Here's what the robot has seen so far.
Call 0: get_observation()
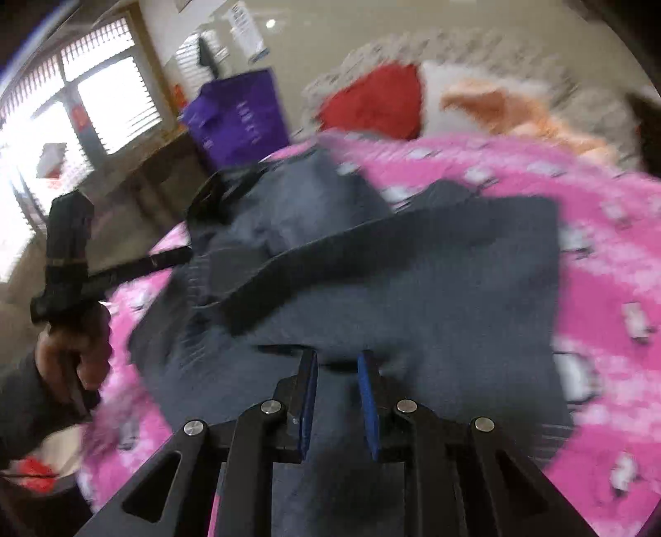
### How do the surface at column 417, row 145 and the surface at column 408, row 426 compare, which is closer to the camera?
The surface at column 408, row 426.

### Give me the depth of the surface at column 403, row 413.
0.072 meters.

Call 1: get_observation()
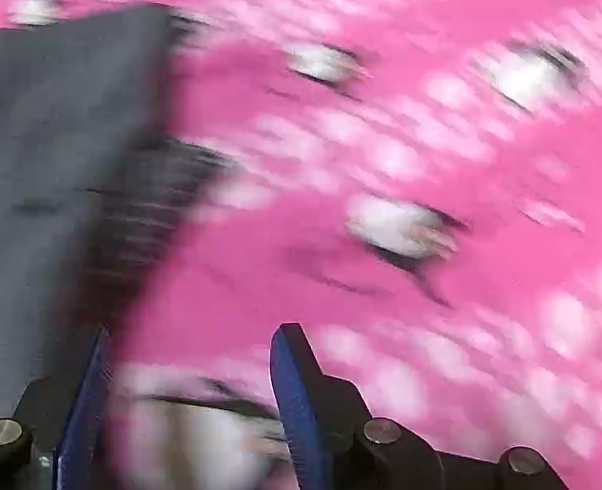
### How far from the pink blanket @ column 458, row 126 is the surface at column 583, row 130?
0.063 meters.

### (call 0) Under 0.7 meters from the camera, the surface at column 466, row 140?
Yes.

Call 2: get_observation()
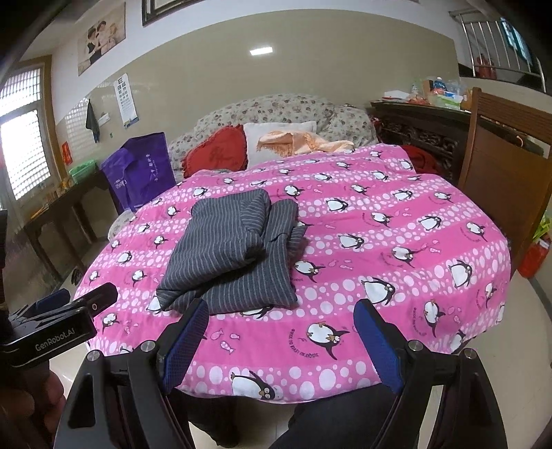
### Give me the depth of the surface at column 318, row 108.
1.077 meters.

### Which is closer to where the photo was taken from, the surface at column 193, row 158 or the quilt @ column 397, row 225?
The quilt @ column 397, row 225.

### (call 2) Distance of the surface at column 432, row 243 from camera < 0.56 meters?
Yes.

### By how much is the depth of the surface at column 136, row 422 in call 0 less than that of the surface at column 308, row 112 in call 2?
0.878 meters.

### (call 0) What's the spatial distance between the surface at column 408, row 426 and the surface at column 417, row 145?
0.447 meters.

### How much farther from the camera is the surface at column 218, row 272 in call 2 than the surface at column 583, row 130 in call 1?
0.109 meters.

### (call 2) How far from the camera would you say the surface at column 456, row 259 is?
0.292 meters.

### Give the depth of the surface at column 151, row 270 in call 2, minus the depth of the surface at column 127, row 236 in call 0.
-1.463 meters.

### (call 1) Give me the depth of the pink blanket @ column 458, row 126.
0.226 meters.

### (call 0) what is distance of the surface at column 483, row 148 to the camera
0.303 meters.

